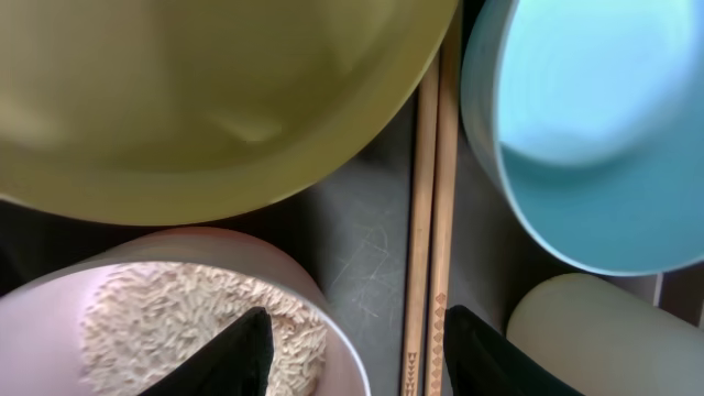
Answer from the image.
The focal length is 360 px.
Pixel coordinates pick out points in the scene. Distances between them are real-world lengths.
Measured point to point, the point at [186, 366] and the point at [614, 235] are 6 inches apart.
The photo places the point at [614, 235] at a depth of 5 inches.
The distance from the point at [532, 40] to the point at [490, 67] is 2 inches.
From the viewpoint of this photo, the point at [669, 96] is 6 inches away.
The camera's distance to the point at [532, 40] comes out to 5 inches.
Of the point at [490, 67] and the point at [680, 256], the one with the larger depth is the point at [680, 256].
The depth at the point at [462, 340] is 3 inches.
